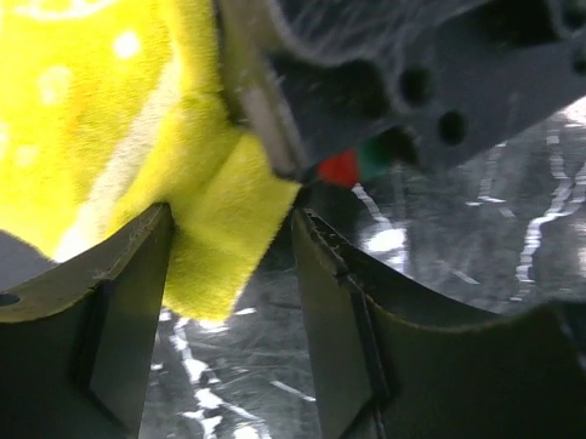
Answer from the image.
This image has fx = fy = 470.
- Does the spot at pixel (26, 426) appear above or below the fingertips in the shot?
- The spot at pixel (26, 426) appears below the fingertips in the shot.
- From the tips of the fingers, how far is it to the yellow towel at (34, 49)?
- 82 mm away.
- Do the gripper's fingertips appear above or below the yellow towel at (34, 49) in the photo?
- In the photo, the gripper's fingertips are below the yellow towel at (34, 49).
